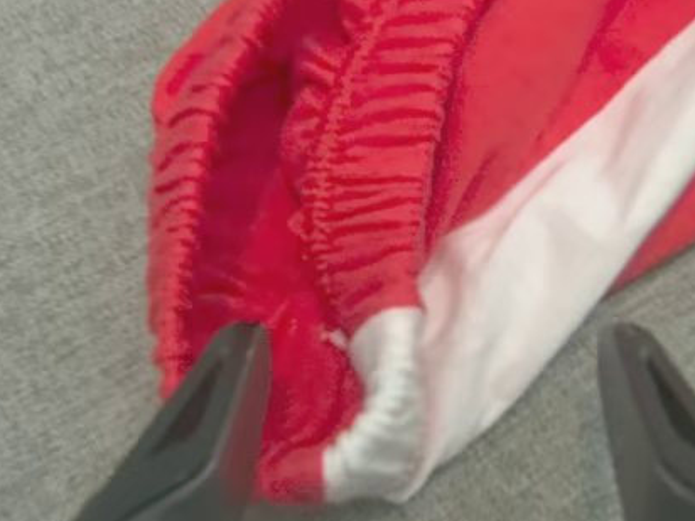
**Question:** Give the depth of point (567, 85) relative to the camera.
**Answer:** about 11.8 centimetres

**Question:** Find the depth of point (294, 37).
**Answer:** about 12.4 centimetres

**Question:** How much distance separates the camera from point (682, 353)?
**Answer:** about 11.8 centimetres

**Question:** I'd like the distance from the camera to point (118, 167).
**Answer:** about 13.2 centimetres

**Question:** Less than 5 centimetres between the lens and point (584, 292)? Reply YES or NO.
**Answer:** NO

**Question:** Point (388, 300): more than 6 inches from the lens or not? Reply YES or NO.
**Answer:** NO

